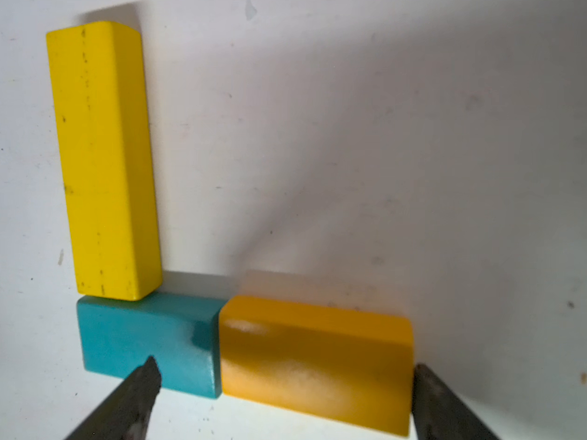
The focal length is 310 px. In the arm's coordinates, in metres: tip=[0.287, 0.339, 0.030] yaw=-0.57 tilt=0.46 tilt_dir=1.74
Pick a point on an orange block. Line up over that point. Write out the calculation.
Orange block: at (315, 353)
Spot straight below the gripper: (280, 372)
Error right in the picture ~ 0.011 m
Error up in the picture ~ 0.007 m
Picture right, in the arm's axes = (cos(yaw), sin(yaw)) = (cos(-0.57), sin(-0.57)) = (0.842, -0.540)
Picture up, in the arm's axes = (-sin(yaw), cos(yaw)) = (0.540, 0.842)
Move = error right * picture right + error up * picture up = 0.011 * (0.842, -0.540) + 0.007 * (0.540, 0.842) = (0.013, 0.000) m
Target = tip + move = (0.287, 0.339) + (0.013, 0.000) = (0.300, 0.339) m
Length of the move = sqrt(0.013**2 + 0.000**2) = 0.013 m
Lined up to begin with (within 0.02 m)? 0.013 < 0.02, so yes
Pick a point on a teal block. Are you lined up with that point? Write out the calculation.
Teal block: at (143, 338)
Spot straight below the gripper: (280, 372)
Error right in the picture ~ -0.052 m
Error up in the picture ~ 0.001 m
Picture right, in the arm's axes = (cos(yaw), sin(yaw)) = (cos(-0.57), sin(-0.57)) = (0.842, -0.540)
Picture up, in the arm's axes = (-sin(yaw), cos(yaw)) = (0.540, 0.842)
Move = error right * picture right + error up * picture up = -0.052 * (0.842, -0.540) + 0.001 * (0.540, 0.842) = (-0.043, 0.029) m
Target = tip + move = (0.287, 0.339) + (-0.043, 0.029) = (0.244, 0.368) m
Length of the move = sqrt((-0.043)**2 + 0.029**2) = 0.052 m
Lined up (within 0.02 m)? 0.052 >= 0.02, so no
